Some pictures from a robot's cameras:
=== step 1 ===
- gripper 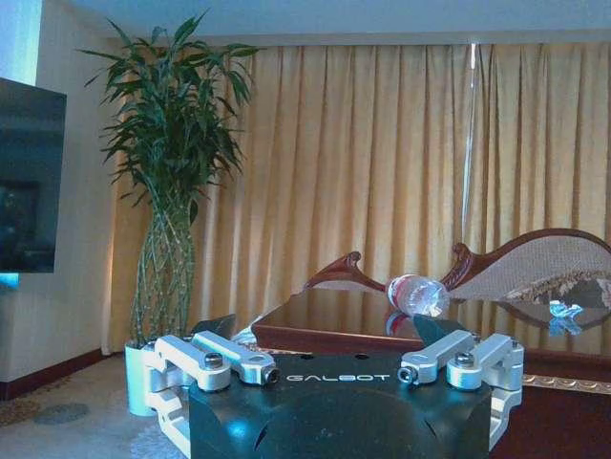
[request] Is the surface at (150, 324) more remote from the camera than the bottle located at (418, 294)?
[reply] Yes
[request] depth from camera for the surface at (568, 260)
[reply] 1.85 meters
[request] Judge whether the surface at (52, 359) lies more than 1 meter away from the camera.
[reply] Yes
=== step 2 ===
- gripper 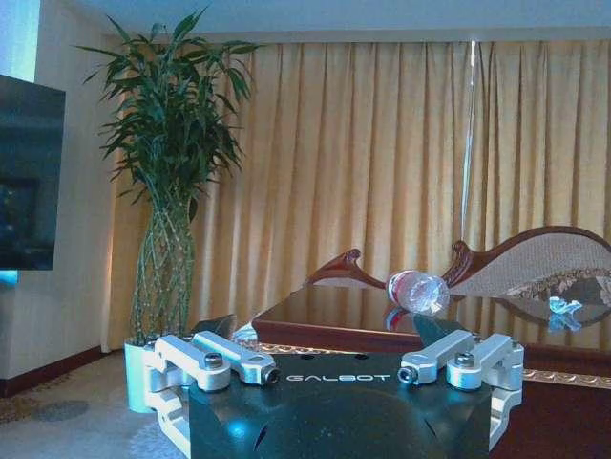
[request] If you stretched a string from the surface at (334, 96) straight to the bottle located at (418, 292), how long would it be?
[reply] 2.32 meters
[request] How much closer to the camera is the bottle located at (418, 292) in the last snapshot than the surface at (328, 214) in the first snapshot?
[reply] 2.04 meters
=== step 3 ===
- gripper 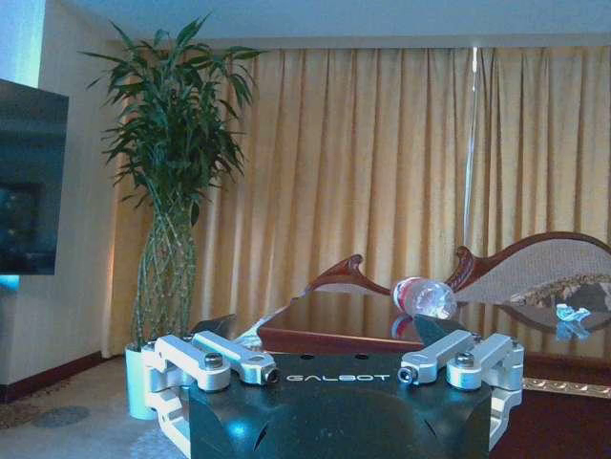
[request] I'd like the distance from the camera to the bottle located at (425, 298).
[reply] 0.55 meters
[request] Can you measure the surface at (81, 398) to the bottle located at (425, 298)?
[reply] 2.26 meters
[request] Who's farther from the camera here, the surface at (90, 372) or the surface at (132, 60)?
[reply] The surface at (90, 372)
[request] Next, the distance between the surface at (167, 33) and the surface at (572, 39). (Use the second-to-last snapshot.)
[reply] 2.67 meters
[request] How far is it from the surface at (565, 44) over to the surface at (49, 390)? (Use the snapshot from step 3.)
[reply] 3.85 meters
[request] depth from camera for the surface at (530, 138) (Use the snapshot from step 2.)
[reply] 2.48 meters
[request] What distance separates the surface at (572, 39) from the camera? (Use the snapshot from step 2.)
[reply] 2.46 meters
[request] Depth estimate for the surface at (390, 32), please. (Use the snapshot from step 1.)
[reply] 2.41 meters
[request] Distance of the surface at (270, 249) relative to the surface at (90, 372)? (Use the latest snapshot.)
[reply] 1.44 meters
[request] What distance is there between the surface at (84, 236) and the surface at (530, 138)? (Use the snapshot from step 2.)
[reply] 3.05 meters
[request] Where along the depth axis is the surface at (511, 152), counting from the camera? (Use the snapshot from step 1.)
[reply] 2.49 meters
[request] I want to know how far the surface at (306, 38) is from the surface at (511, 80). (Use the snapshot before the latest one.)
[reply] 1.42 meters
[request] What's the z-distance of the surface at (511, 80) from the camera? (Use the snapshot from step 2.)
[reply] 2.51 meters
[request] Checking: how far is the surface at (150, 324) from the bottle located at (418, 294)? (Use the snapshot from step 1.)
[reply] 1.91 meters
